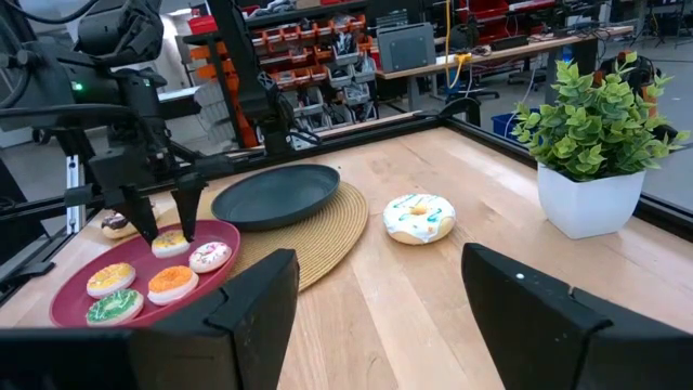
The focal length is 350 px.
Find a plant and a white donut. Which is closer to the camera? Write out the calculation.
Plant: pixel (588, 137), depth ≈ 30.9 cm
White donut: pixel (419, 212), depth ≈ 39.7 cm
Comparison: 30.9 < 39.7
Closer to the camera: plant
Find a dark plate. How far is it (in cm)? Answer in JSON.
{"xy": [275, 198], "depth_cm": 55.6}
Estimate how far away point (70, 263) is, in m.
0.508
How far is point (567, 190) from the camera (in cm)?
33.0
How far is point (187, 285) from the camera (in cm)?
35.6
